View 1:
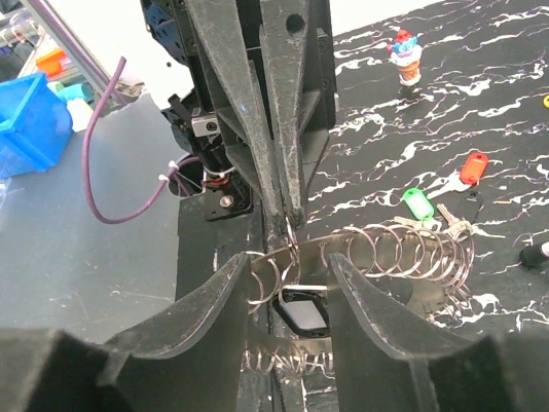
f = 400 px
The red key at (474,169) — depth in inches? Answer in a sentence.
The camera sees the red key at (474,169) at a depth of 18.3 inches.
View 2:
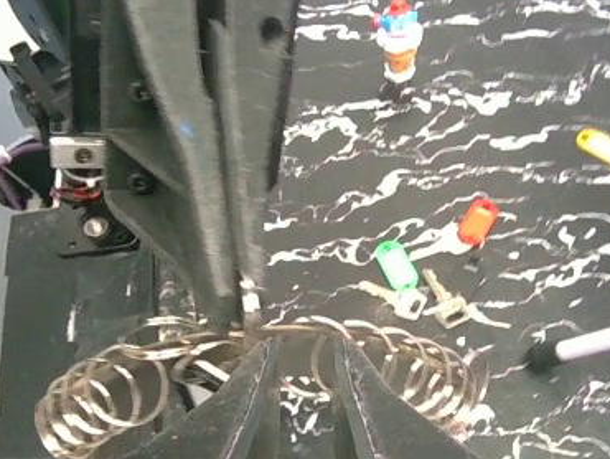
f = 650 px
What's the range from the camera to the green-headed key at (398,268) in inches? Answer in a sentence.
The green-headed key at (398,268) appears at a camera distance of 20.1 inches.
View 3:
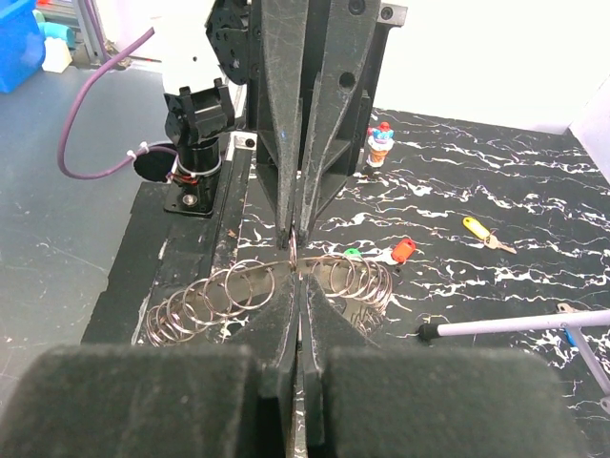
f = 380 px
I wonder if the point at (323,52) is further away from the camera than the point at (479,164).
no
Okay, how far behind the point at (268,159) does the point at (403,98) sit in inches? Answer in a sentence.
Compared with the point at (268,159), the point at (403,98) is farther from the lens by 23.6 inches.
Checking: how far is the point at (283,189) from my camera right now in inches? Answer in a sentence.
The estimated depth of the point at (283,189) from the camera is 6.5 inches.
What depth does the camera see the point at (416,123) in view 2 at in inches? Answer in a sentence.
The estimated depth of the point at (416,123) in view 2 from the camera is 24.0 inches.
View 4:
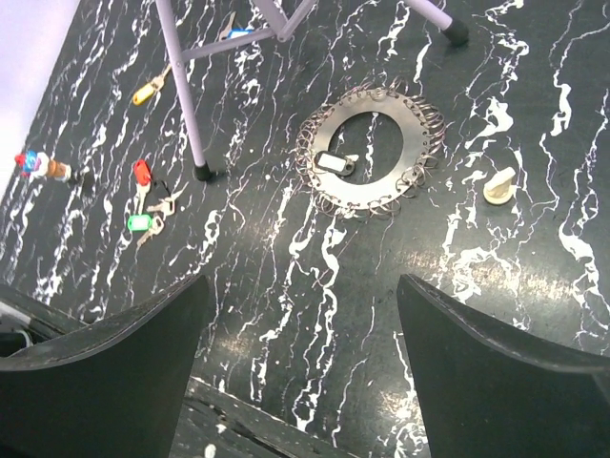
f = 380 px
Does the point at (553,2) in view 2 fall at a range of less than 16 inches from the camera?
no
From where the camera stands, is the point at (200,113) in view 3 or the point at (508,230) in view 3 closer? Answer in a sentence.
Of the two, the point at (200,113) in view 3 and the point at (508,230) in view 3, the one nearest the camera is the point at (200,113) in view 3.
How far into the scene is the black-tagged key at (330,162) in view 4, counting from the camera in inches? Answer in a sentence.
The z-distance from the camera to the black-tagged key at (330,162) in view 4 is 16.8 inches.
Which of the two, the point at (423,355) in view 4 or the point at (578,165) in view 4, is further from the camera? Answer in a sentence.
Of the two, the point at (423,355) in view 4 and the point at (578,165) in view 4, the farther is the point at (578,165) in view 4.
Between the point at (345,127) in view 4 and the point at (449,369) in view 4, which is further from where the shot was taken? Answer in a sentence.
In terms of distance to the camera, between the point at (449,369) in view 4 and the point at (345,127) in view 4 the larger belongs to the point at (345,127) in view 4.
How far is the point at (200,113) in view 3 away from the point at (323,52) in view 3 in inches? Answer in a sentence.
distance from the point at (200,113) in view 3 to the point at (323,52) in view 3 is roughly 13.2 inches
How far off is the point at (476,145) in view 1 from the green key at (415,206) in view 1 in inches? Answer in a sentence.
The point at (476,145) in view 1 lies at a distance from the green key at (415,206) in view 1 of about 4.6 inches.
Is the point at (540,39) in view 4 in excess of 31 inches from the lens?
no
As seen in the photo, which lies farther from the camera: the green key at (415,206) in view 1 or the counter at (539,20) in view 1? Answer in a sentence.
Between the green key at (415,206) in view 1 and the counter at (539,20) in view 1, the one lying at greater depth is the counter.
